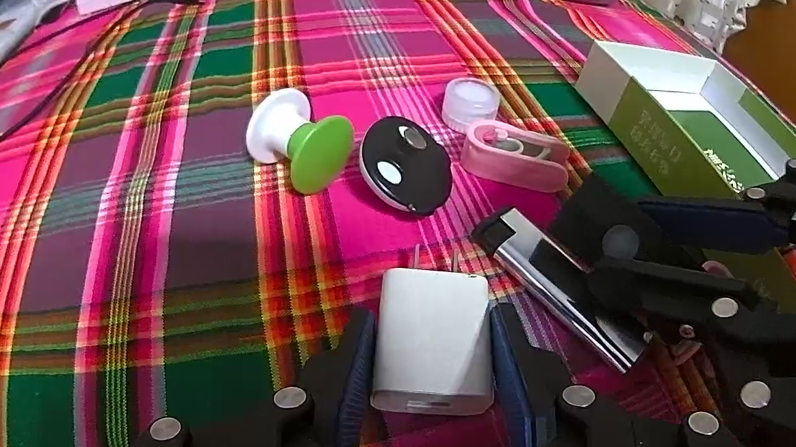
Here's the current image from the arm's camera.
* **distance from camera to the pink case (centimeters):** 17.7
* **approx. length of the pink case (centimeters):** 4.4
